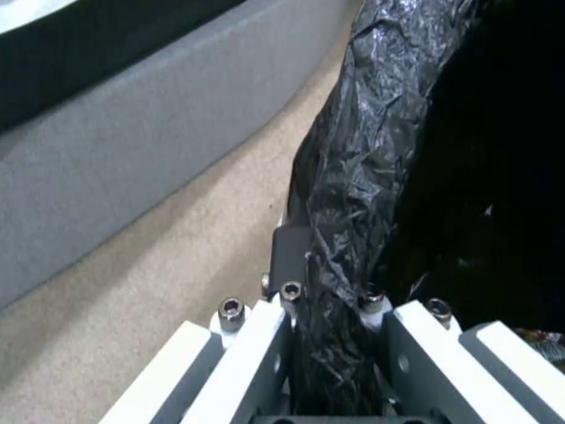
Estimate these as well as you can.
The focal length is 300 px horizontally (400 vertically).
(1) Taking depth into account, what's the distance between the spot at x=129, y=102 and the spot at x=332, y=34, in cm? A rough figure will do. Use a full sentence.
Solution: A straight line from the spot at x=129, y=102 to the spot at x=332, y=34 would be 59 cm long.
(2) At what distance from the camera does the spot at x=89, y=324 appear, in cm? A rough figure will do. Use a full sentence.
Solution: The camera is separated from the spot at x=89, y=324 by 40 cm.
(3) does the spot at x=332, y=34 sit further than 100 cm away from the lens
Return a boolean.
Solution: false
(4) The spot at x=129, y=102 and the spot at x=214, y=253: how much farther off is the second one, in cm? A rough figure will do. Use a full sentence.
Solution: The spot at x=214, y=253 is more remote from the camera than the spot at x=129, y=102 by 7 cm.
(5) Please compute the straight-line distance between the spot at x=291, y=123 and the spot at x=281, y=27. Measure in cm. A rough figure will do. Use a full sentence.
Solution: Between the spot at x=291, y=123 and the spot at x=281, y=27, the distance is 14 cm.
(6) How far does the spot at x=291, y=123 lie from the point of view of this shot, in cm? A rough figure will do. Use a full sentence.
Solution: From the lens, the spot at x=291, y=123 is about 65 cm away.
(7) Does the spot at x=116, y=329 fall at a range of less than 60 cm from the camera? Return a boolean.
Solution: true
